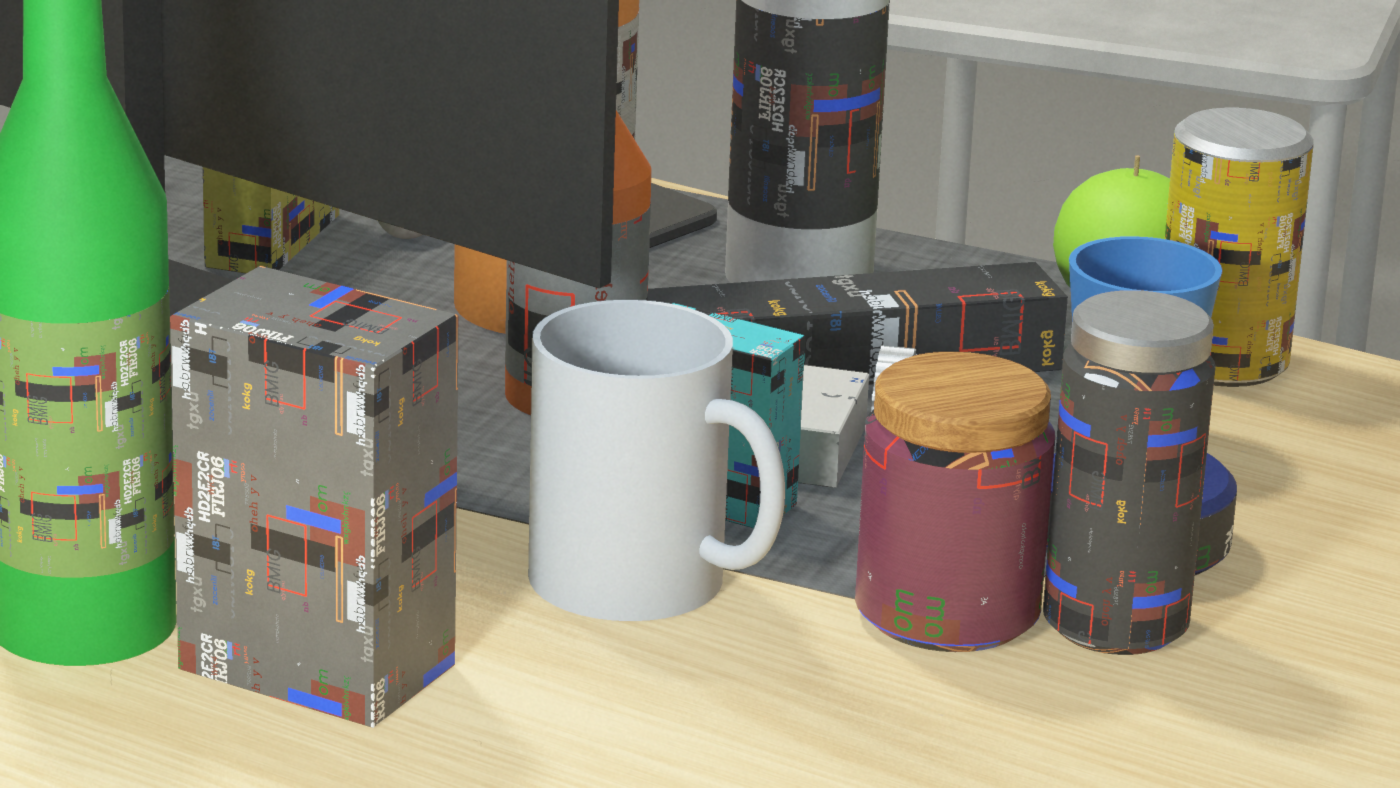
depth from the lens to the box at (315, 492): 1.45m.
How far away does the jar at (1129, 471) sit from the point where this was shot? 1.52m.
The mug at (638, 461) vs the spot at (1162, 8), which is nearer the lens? The mug at (638, 461).
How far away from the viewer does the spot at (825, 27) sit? 1.83m.
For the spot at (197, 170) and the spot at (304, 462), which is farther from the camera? The spot at (197, 170).
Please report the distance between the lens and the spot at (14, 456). 1.49m.
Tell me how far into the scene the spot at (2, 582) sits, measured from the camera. 1.52m.
